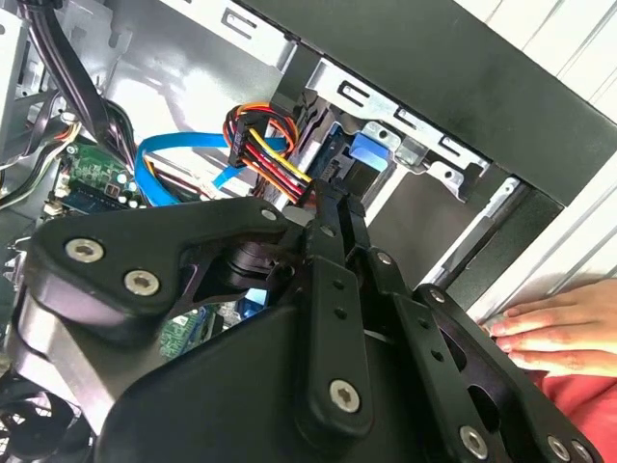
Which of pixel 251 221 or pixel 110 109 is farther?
pixel 110 109

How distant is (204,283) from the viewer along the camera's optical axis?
108 mm

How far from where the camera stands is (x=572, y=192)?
15.9 centimetres

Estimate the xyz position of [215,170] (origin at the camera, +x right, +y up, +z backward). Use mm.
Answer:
(-79, 51, -331)

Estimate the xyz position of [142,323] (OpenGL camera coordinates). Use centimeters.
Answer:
(-2.9, -1.6, -6.6)

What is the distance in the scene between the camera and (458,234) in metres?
0.180

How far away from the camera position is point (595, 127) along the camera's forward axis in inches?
5.78

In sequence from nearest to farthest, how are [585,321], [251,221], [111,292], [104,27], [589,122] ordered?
[111,292] < [251,221] < [589,122] < [104,27] < [585,321]

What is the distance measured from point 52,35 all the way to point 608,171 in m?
0.428

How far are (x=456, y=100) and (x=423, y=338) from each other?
3.71 inches

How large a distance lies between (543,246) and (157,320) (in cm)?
41.0

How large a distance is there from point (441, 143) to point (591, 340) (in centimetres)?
31.8

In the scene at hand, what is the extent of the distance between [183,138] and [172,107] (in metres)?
0.144

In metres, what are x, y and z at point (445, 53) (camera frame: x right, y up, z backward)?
(0.049, 0.062, -0.133)

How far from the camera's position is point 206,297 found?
0.353ft

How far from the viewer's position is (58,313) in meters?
0.067

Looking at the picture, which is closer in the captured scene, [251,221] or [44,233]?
[44,233]

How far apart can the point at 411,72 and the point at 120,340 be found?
4.87 inches

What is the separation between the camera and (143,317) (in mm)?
65

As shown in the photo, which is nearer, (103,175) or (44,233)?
(44,233)

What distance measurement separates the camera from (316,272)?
0.297 ft

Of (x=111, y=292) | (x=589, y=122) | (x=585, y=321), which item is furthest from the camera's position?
(x=585, y=321)

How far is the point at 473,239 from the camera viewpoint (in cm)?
17.4
